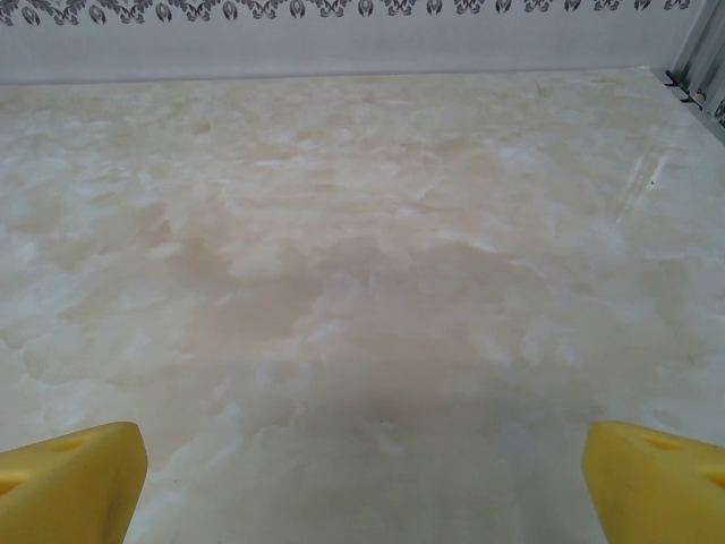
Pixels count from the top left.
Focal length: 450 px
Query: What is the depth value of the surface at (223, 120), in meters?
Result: About 0.343 metres
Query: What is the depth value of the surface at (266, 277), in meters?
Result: About 0.233 metres
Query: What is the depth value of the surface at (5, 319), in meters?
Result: About 0.219 metres
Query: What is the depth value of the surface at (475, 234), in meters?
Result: About 0.251 metres
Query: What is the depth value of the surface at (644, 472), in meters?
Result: About 0.076 metres
